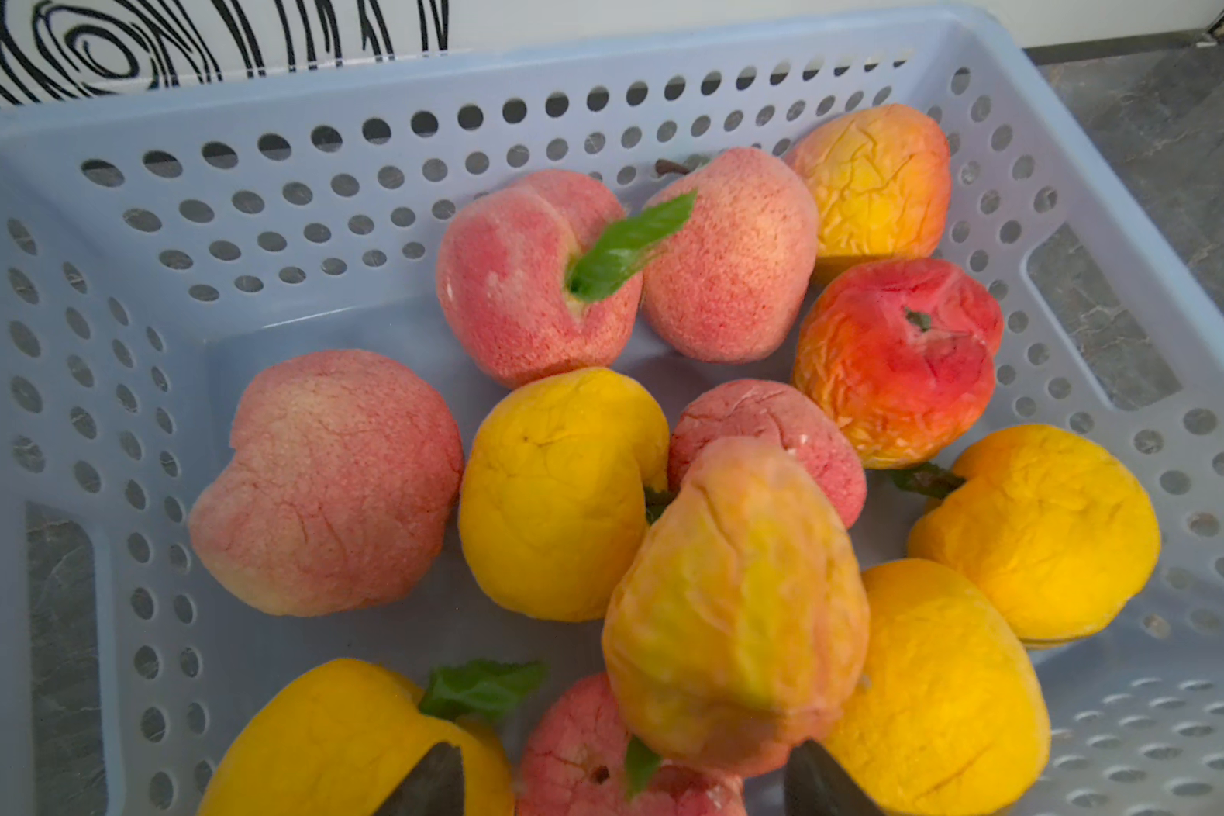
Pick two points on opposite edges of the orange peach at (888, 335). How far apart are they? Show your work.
Actual size ≈ 6.7 cm
Endpoints: (838, 277), (968, 427)
Apparent size = sqrt((968 - 838)^2 + (427 - 277)^2) = 198 px
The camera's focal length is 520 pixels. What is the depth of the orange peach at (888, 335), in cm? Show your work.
Depth = focal length * actual size / apparent size = 520 * 6.7 / 198 = 17.6 cm
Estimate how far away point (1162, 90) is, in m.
0.35
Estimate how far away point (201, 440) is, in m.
0.18
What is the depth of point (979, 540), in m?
0.17
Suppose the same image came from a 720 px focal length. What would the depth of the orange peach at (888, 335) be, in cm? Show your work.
Depth = focal length * actual size / apparent size = 720 * 6.7 / 198 = 24.4 cm
